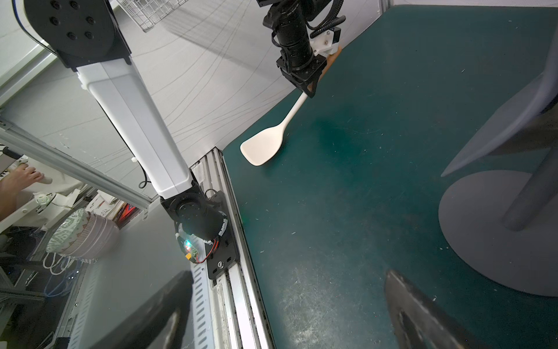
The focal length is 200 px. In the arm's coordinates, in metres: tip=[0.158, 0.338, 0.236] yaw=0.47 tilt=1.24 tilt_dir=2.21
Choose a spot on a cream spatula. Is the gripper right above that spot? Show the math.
Cream spatula: pixel (262, 147)
Where the gripper would land: (365, 331)
Offset right in the picture ≈ -0.164 m
Offset up in the picture ≈ 0.365 m
Picture right, in the arm's axes = (cos(yaw), sin(yaw)) = (cos(0.47), sin(0.47)) = (0.892, 0.453)
Picture up, in the arm's axes = (-sin(yaw), cos(yaw)) = (-0.453, 0.892)
Move = offset right * picture right + offset up * picture up = -0.164 * (0.892, 0.453) + 0.365 * (-0.453, 0.892) = (-0.312, 0.251) m
New position = tip + move = (0.158, 0.338) + (-0.312, 0.251) = (-0.154, 0.589) m
Length of the move = sqrt((-0.312)^2 + 0.251^2) = 0.400 m
Lined up (within 0.02 m)? 0.400 >= 0.02, so no
